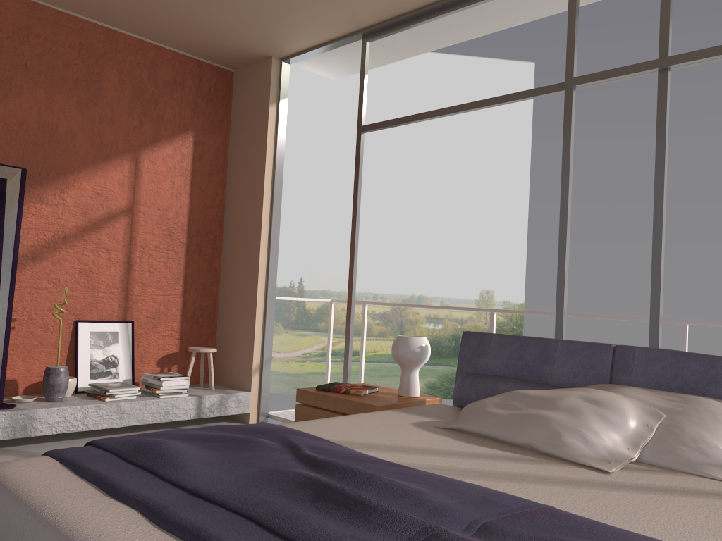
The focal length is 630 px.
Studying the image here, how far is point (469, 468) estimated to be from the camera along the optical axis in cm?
203

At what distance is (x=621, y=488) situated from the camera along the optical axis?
6.23 feet

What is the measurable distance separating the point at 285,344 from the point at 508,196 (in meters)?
9.77

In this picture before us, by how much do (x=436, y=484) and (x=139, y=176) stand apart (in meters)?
4.20

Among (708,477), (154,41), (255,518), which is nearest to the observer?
(255,518)

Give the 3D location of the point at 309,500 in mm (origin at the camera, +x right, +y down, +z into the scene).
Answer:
(-124, 556, 1511)

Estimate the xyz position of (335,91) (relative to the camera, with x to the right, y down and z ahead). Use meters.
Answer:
(-0.93, -6.47, 22.62)

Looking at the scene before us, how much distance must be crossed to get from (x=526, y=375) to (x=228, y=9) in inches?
132

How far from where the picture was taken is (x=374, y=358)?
73.4 feet

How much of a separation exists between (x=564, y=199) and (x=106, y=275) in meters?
3.51

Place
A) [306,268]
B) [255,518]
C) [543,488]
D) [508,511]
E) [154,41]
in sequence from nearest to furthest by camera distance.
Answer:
[255,518] < [508,511] < [543,488] < [154,41] < [306,268]

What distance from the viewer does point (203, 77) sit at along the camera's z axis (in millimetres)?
5576

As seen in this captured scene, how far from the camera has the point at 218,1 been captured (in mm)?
4449

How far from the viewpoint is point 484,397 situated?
305 cm

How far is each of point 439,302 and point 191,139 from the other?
1791cm

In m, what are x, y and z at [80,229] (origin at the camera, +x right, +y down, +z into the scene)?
(-2.16, -0.31, 4.82)

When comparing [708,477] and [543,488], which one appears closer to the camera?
[543,488]

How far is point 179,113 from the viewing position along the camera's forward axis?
5408 millimetres

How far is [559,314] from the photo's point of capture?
3.50 meters

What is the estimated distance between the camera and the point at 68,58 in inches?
187

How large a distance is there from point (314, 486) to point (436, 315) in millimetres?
21326

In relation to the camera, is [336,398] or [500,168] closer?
[336,398]

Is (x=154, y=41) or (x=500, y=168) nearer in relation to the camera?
(x=154, y=41)
